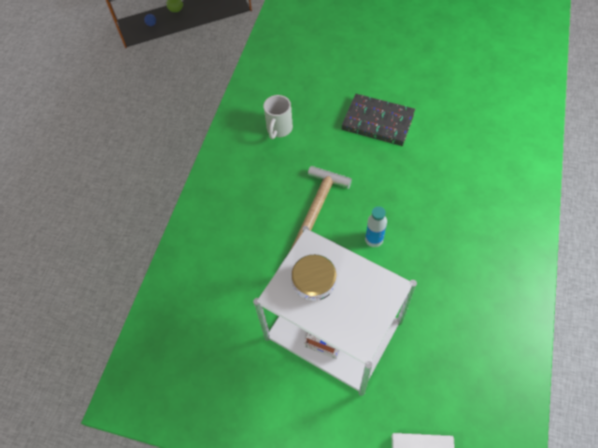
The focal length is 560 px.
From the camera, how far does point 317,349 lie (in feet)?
3.94

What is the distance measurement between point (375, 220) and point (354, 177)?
225 mm

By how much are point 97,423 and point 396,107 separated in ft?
3.51

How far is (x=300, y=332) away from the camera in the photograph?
1.24 metres

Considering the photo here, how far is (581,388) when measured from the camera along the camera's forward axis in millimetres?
1942

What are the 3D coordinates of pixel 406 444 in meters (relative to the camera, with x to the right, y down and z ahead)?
(0.213, 0.437, 1.106)

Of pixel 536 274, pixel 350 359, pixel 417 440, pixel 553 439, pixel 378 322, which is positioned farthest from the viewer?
pixel 553 439

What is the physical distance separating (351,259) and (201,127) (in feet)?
5.47

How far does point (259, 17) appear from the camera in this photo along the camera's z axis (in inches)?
69.40

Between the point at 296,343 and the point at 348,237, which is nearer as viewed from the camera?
the point at 296,343

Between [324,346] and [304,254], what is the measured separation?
0.23 meters

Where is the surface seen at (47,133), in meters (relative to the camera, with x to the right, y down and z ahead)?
(-1.168, -0.418, 2.598)

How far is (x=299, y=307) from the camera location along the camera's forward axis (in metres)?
1.05

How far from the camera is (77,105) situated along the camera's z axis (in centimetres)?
267.8

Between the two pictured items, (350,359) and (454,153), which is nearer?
(350,359)

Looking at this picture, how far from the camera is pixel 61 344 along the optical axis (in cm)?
209.6

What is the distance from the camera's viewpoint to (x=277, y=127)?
1.49 m
